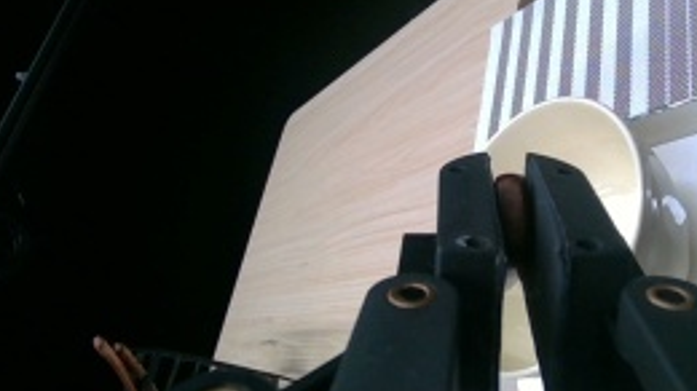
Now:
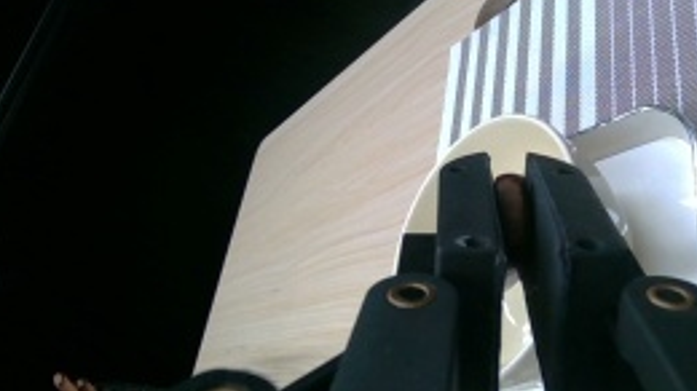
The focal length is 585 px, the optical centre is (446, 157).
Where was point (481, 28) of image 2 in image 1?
[524, 9]
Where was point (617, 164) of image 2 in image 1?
[674, 151]
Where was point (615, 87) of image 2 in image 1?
[669, 73]
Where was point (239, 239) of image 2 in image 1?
[267, 213]
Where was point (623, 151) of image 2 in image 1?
[680, 138]
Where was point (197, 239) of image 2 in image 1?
[220, 211]
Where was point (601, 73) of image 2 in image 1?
[654, 58]
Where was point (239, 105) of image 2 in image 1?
[266, 80]
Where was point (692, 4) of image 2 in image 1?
out of view
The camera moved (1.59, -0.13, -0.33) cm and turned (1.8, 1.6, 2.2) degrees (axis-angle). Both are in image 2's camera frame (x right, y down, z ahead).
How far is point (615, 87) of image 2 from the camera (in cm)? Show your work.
Same point in image 1: (669, 73)
Lens distortion: small
Corrected for the turn = (669, 73) rotated by (-1.8, -1.6, -2.2) degrees = (647, 84)
Disparity in x = 647 - 615 = 32 px
Pixels from centre = 647 - 446 = 201 px
Depth = (focal length · move right - pixels from centre · move ahead) / disparity = (585 · 1.59 - 201 · (-0.33)) / 32 = (930.15 - (-66.33)) / 32 = 996.48 / 32 = 31.1 cm
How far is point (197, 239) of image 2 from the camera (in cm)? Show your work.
Same point in image 1: (220, 211)
Lens distortion: small
Corrected for the turn = (220, 211) rotated by (-1.8, -1.6, -2.2) degrees = (203, 239)
Disparity in x = 203 - 197 = 6 px, too small to triangulate
Depth ≈ 130.6 cm
